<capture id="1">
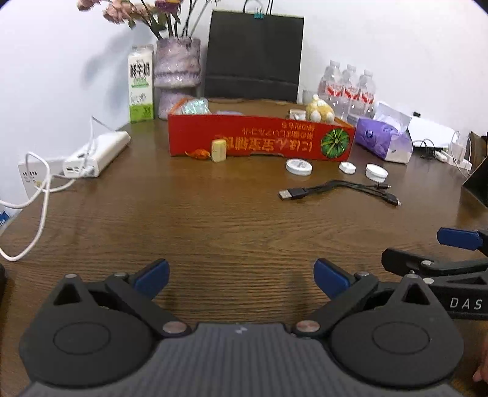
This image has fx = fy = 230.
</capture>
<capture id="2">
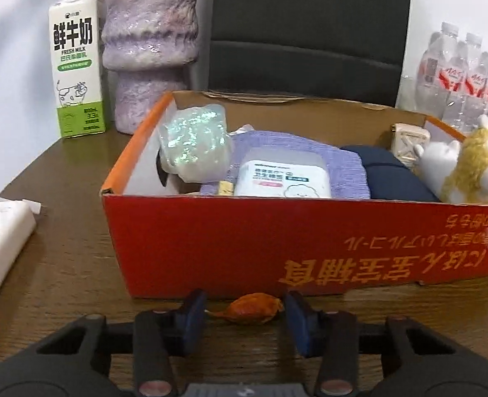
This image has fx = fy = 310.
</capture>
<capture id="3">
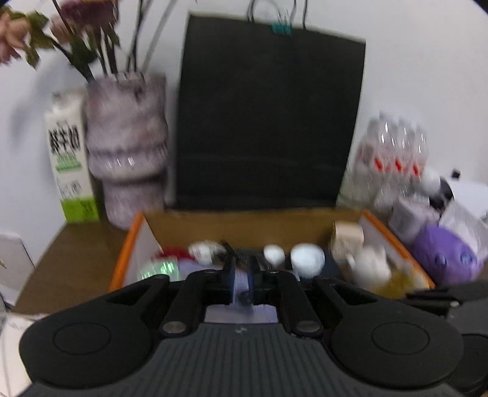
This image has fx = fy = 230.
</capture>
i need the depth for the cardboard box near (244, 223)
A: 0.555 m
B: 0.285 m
B
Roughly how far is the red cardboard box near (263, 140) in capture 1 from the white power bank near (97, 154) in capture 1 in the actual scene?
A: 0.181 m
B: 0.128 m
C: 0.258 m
C
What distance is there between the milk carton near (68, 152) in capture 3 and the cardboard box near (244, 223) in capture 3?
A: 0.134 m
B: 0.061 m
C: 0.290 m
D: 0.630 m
C
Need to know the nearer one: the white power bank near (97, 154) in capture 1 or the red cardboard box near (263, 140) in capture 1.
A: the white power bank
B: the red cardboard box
A
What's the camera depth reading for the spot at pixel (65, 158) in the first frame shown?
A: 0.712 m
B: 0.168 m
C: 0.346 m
A
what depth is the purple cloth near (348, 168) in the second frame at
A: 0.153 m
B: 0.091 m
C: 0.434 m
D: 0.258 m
D
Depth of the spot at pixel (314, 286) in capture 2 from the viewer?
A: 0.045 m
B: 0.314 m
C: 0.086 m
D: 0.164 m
D
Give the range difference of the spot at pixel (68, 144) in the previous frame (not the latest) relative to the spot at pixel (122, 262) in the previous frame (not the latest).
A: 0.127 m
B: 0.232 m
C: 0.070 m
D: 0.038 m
B
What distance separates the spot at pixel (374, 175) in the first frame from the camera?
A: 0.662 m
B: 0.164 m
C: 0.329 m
C
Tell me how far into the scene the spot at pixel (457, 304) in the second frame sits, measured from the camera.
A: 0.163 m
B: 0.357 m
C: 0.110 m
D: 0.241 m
A
